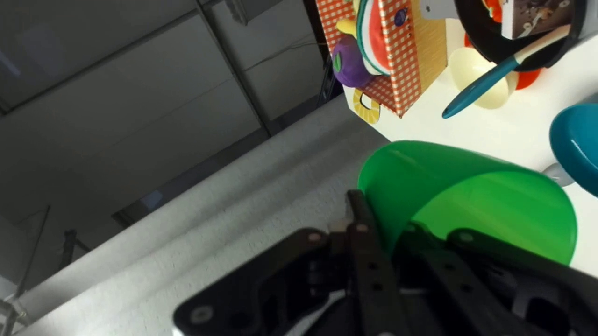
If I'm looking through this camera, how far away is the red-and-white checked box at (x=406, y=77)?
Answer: approx. 1.4ft
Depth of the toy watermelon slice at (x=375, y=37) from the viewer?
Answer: approx. 1.4ft
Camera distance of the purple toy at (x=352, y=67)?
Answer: approx. 1.7ft
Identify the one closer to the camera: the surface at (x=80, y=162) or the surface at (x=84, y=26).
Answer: the surface at (x=84, y=26)
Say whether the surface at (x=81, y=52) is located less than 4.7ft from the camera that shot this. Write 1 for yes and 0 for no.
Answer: 0
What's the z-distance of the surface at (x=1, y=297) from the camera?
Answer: approx. 6.0ft
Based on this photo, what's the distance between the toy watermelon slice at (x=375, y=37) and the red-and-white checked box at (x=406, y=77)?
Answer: approx. 0.2ft
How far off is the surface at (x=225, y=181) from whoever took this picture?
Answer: approx. 5.5ft
